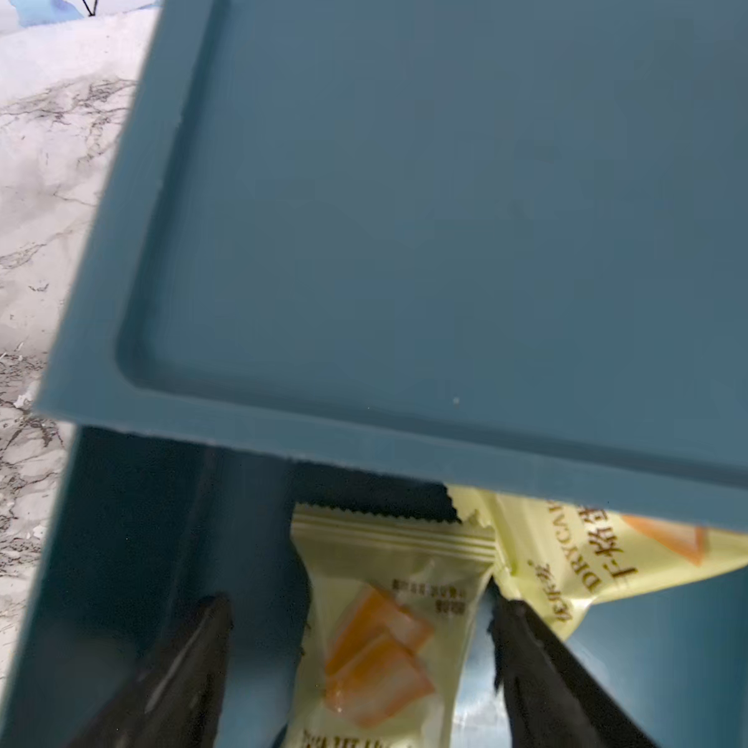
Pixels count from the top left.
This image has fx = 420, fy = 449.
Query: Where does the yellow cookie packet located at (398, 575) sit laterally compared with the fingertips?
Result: right: 1.0 cm
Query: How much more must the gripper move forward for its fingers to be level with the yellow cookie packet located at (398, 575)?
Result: 1.2 cm
